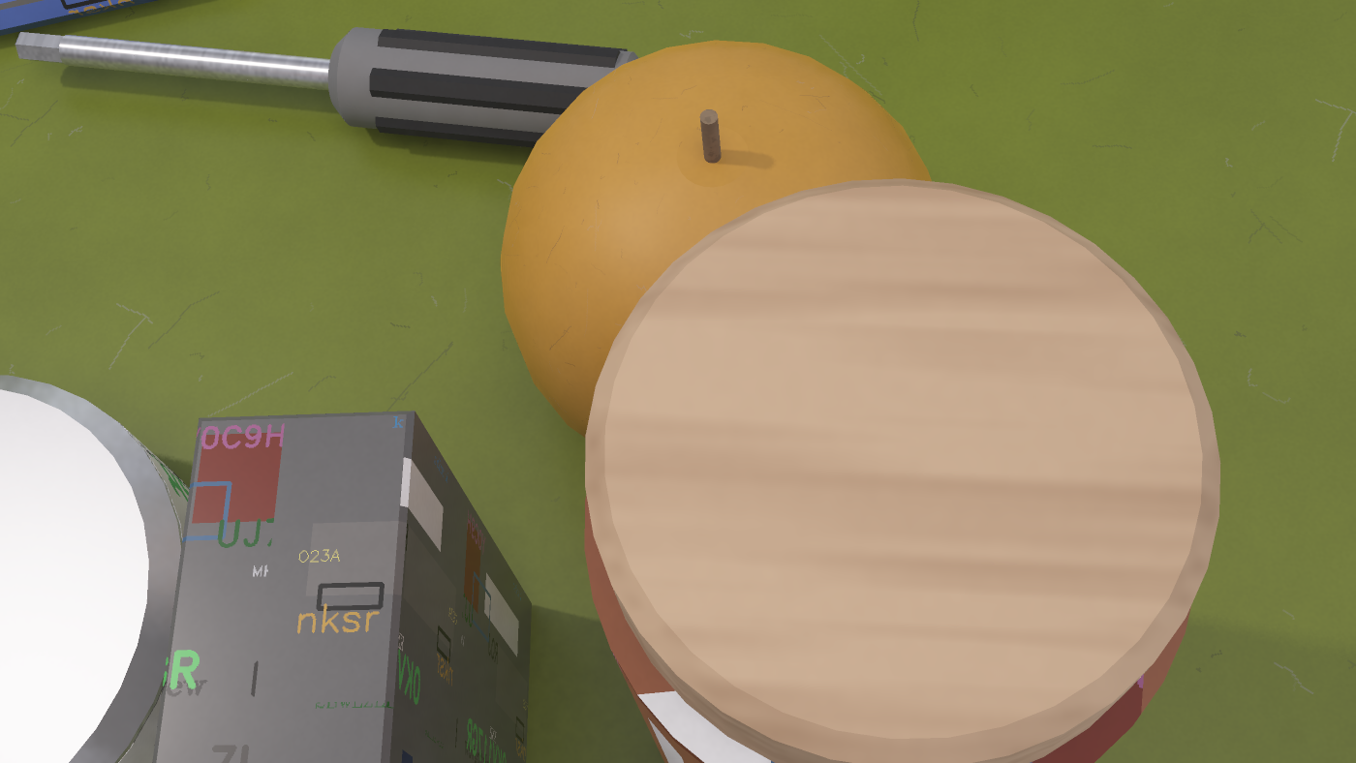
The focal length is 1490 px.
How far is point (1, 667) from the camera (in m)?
0.229
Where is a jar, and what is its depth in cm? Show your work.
Location: (897, 486)
Opposite edges: (585, 470), (1219, 470)
Size in pixels = 1219 - 585 = 634 px
Actual size ≈ 5.5 cm
Distance = focal length · actual size / size in pixels = 1490 · 5.5 / 634 = 12.9 cm
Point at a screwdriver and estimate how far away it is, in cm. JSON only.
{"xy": [385, 76], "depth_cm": 28.7}
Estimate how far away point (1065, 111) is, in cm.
29.6
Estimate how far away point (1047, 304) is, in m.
0.134
